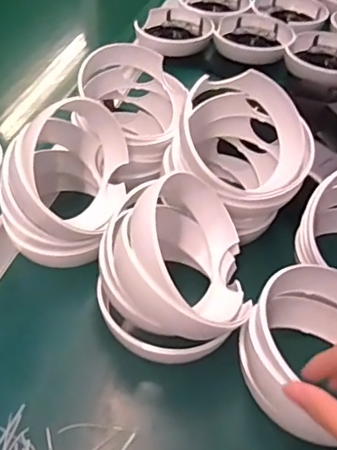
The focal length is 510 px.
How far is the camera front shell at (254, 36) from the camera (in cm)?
76.2
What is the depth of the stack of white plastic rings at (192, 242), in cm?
40.2
